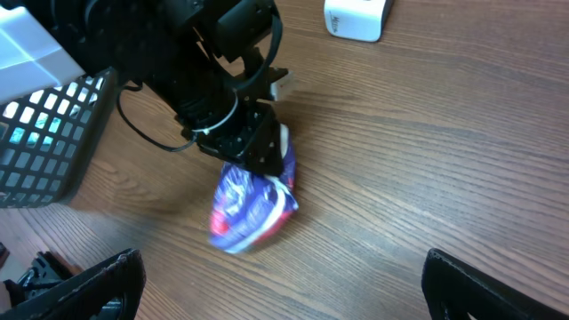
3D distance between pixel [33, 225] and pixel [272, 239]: 55 centimeters.
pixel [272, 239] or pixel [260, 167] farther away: Pixel [272, 239].
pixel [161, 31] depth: 19 centimeters.
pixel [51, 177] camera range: 57 centimeters.
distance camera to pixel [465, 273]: 7 centimeters.
